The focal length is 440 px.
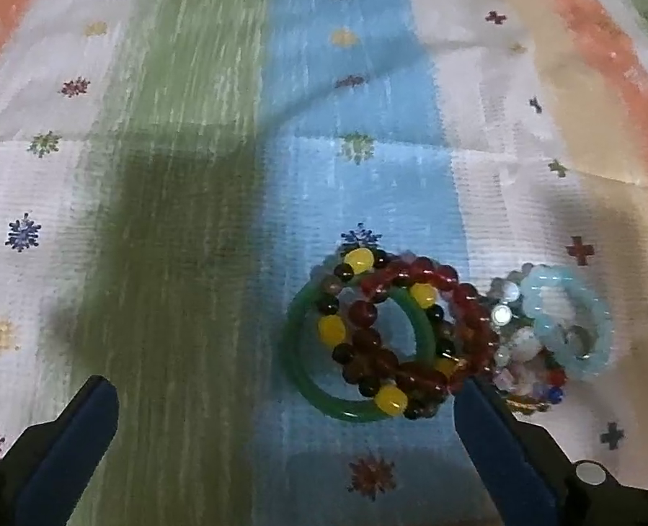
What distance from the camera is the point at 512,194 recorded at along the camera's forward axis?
0.840 ft

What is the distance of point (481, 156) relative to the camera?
0.865 feet

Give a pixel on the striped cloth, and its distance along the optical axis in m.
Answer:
(192, 73), 0.265 m

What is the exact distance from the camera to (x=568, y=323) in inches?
8.85

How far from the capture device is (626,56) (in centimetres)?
37.3

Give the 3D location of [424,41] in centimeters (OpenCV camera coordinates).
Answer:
(8.1, -17.1, 30.9)

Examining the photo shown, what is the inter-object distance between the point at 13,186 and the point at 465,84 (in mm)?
305

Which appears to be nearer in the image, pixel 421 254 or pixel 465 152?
pixel 421 254

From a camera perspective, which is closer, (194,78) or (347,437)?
(347,437)

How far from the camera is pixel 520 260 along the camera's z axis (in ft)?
0.78

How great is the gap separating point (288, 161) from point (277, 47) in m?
0.10

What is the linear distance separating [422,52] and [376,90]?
6.4cm

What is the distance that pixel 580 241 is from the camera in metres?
0.25

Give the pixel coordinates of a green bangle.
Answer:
(295,365)

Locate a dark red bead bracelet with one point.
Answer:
(460, 302)

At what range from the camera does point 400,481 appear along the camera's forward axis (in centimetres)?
18.7

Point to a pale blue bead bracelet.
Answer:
[564, 323]

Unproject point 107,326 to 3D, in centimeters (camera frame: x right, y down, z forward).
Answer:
(-10.3, 3.1, 19.3)

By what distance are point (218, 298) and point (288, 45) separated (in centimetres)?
19.1

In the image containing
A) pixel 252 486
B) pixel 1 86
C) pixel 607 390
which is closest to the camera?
pixel 252 486

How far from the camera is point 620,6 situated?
1.410 ft
